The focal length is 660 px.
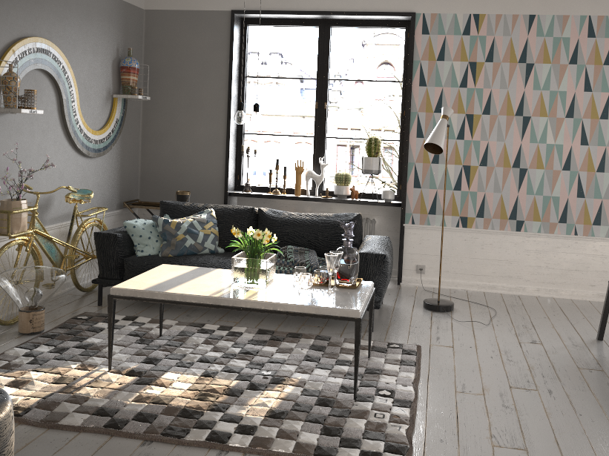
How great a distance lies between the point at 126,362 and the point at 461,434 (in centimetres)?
199

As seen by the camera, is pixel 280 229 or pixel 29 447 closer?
pixel 29 447

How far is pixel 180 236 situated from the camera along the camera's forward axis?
17.4 feet

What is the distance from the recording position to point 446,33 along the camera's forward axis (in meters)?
6.05

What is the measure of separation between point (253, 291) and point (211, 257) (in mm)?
1502

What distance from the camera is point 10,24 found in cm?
465

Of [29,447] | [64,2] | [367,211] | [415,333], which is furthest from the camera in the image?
[367,211]

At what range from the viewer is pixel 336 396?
3.65 meters

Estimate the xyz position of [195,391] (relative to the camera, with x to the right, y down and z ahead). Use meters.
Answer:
(-0.59, 0.87, 3.65)

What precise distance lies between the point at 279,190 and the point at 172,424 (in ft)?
12.1

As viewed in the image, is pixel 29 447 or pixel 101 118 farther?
pixel 101 118

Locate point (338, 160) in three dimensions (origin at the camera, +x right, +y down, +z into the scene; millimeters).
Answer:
(1965, -3884, 37529)

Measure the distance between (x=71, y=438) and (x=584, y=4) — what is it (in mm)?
5383

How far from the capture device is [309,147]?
37777 millimetres

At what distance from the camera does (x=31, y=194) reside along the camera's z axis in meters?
5.12

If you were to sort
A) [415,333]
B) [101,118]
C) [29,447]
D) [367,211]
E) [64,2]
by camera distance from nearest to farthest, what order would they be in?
[29,447]
[415,333]
[64,2]
[101,118]
[367,211]

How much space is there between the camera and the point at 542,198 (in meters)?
6.08

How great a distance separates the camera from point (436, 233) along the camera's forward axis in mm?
6318

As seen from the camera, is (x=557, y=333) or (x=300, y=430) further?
(x=557, y=333)

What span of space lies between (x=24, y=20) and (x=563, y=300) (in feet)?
16.8

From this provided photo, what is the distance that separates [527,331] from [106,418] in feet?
10.5

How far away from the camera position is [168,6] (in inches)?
259

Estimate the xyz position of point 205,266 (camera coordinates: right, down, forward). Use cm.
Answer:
(-76, 29, 511)
